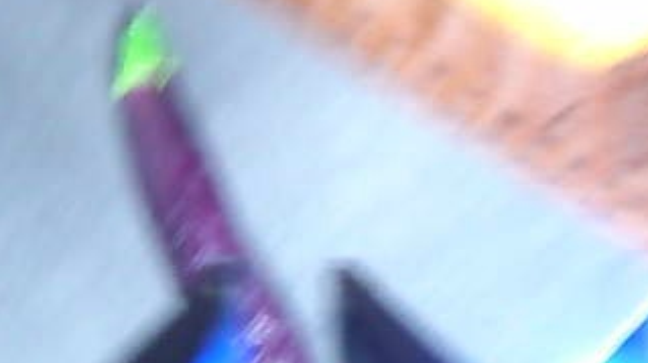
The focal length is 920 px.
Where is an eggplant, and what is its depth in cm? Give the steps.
Position in the image: (181, 195)
Opposite edges: (165, 248), (230, 219)
Apparent span = √((230 - 165)² + (248 - 219)²) = 71 px
Actual span ≈ 2.7 cm
Distance from the camera = focal length · actual span / apparent span = 920 · 2.7 / 71 = 35.0 cm
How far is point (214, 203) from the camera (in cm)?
33.5
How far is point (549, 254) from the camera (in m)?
0.370
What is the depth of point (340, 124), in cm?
37.3
